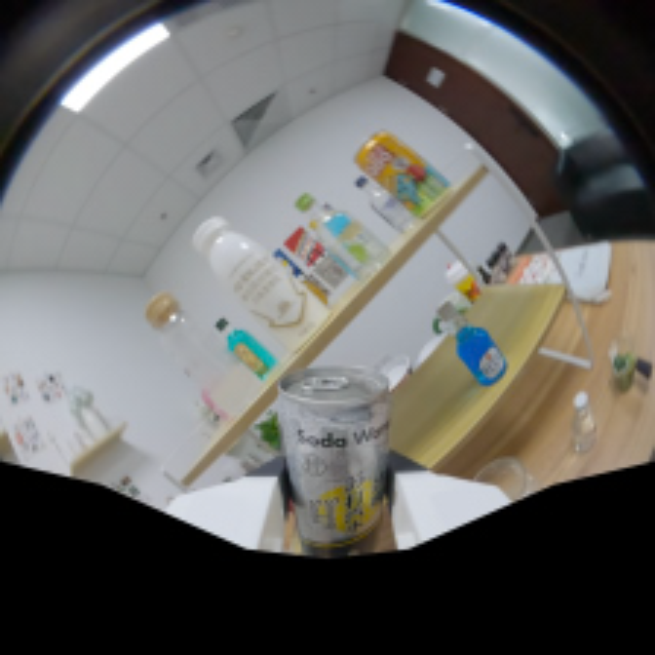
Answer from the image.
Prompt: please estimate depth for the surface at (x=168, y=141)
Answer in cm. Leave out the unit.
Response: 104.5

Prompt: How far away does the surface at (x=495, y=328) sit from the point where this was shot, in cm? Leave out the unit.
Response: 28.5

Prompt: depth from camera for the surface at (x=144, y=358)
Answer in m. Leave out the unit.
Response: 1.309

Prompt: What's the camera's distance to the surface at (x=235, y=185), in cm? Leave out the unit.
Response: 190.8

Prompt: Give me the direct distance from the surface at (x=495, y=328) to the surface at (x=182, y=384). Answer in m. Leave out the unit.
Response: 1.705

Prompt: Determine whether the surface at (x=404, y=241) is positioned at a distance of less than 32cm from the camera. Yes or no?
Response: Yes

